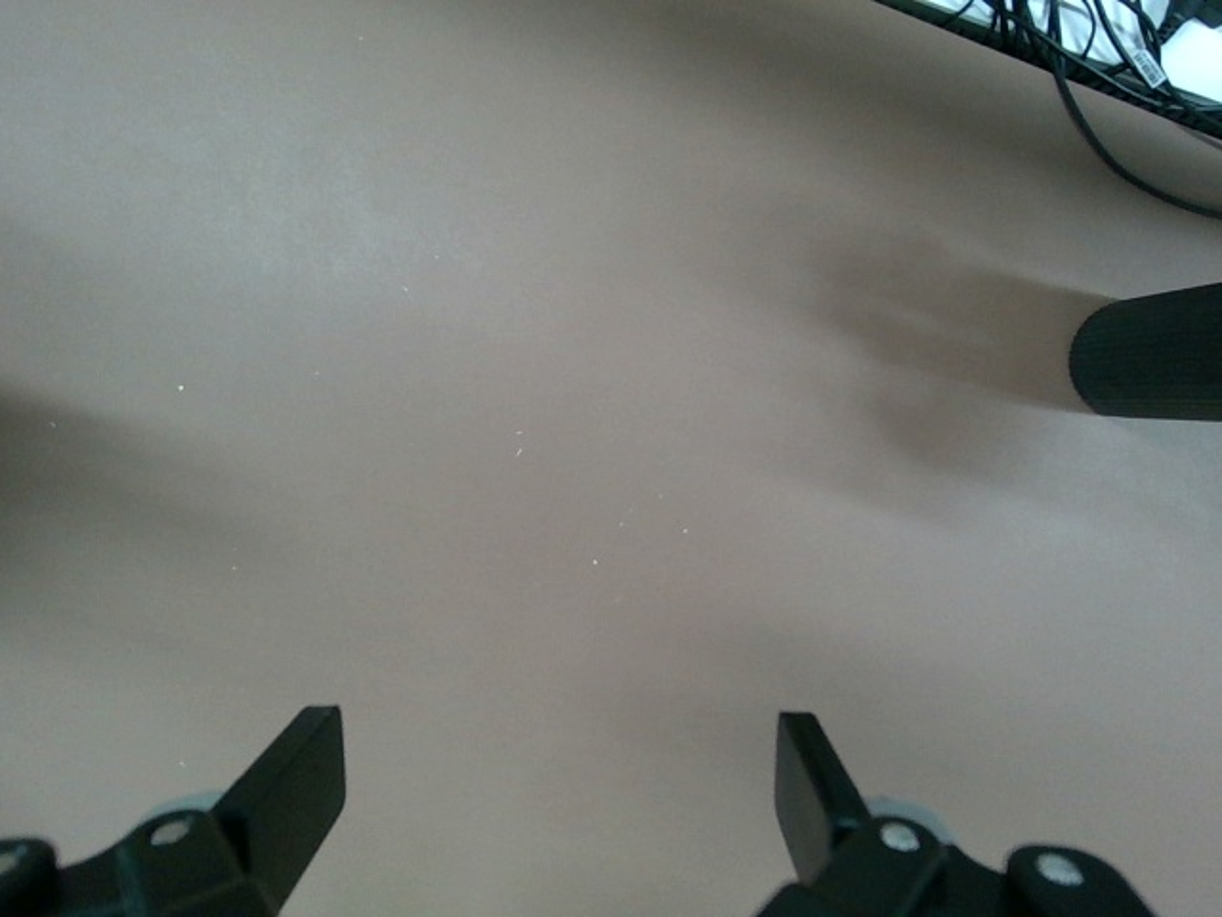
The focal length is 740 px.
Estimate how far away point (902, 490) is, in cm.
60.5
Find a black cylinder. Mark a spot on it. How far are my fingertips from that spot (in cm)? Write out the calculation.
Where the fingertips would meet: at (567, 730), depth ≈ 16.4 cm
Black cylinder: at (1142, 354), depth ≈ 51.0 cm
Ahead = object depth − fingertip depth = 51.0 − 16.4 = 34.6 cm
Right of the fingertips ≈ 37.8 cm
Down from the fingertips ≈ -13.4 cm
Straight-line distance = √(ahead² + right² + down²) = √(34.6² + 37.8² + (-13.4)²) = 53.0 cm
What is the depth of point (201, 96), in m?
0.55
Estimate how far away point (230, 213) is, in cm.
56.2
